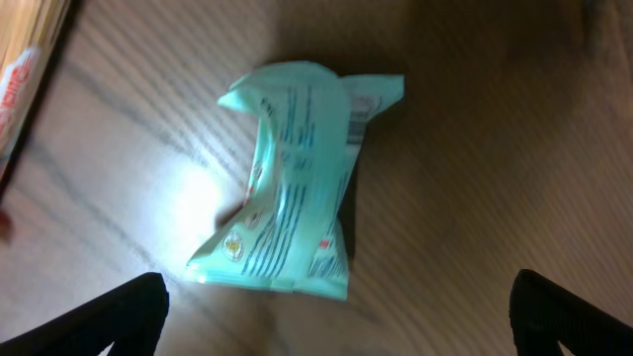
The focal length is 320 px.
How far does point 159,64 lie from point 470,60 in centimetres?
15.3

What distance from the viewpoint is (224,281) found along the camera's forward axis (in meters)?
0.160

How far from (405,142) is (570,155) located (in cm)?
9.7

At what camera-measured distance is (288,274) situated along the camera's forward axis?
15.5 cm

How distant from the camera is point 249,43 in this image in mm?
152

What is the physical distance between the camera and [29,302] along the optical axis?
19.4cm

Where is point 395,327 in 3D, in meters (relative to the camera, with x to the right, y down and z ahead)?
(0.051, 0.100, 0.215)

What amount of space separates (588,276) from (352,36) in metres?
0.217

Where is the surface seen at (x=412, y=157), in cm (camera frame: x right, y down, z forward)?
(5.1, -1.1, 17.5)

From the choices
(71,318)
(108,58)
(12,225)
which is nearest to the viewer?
(71,318)

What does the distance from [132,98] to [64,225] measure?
0.282 ft

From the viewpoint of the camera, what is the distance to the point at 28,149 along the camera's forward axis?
0.163 metres

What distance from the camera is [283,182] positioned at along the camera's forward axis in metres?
0.124

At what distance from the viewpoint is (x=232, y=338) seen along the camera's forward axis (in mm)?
211

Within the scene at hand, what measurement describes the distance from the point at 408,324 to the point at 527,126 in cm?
14.3

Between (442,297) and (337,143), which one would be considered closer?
(337,143)

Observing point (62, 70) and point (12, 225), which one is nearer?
point (62, 70)

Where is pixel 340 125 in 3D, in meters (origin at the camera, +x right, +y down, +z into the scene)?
(0.008, -0.021, 0.125)

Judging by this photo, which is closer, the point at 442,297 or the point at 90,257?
the point at 90,257

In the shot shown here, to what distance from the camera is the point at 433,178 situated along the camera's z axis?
7.08 inches

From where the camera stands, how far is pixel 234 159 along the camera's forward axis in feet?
0.561

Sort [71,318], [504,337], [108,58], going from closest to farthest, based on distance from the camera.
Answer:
1. [71,318]
2. [108,58]
3. [504,337]

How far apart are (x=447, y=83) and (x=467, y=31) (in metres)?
0.026
